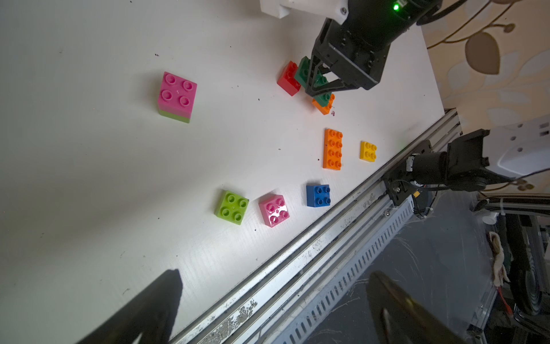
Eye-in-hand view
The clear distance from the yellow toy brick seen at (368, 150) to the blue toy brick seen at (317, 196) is 10.9 cm.
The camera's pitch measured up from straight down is 27 deg.
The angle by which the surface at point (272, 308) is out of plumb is 90 deg.
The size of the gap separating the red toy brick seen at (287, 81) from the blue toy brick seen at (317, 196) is 13.4 cm.
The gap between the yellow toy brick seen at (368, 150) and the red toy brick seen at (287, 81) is 16.3 cm.
